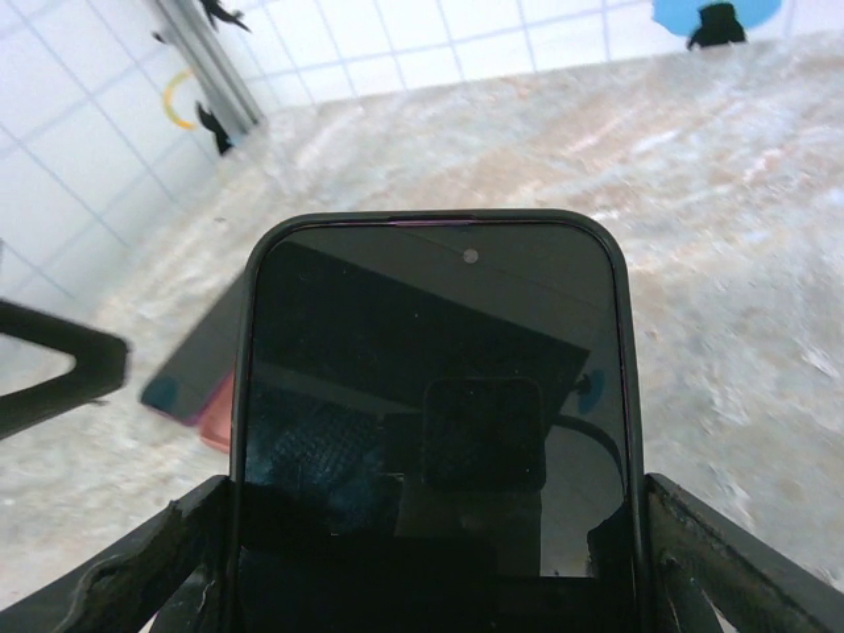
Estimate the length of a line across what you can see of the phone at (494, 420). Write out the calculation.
True size ≈ 7.1 cm
Endpoints: (235, 422), (638, 419)
Apparent size = √((638 − 235)² + (422 − 419)²) = 403 px
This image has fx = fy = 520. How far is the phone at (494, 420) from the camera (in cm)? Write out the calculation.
Depth = focal length × true size / apparent size = 520 × 7.1 / 403 = 9.2 cm
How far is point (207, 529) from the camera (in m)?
0.083
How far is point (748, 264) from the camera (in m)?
0.251
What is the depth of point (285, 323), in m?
0.096
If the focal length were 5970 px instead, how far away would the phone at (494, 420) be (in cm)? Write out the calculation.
Depth = focal length × true size / apparent size = 5970 × 7.1 / 403 = 105.2 cm
